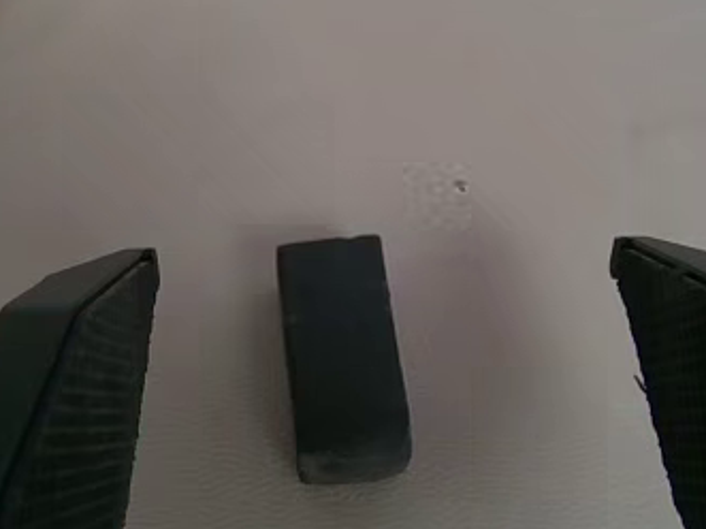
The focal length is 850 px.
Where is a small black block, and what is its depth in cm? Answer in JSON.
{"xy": [344, 357], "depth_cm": 11.7}
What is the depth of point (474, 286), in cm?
13.5
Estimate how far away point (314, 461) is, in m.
0.11
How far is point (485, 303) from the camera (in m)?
0.13
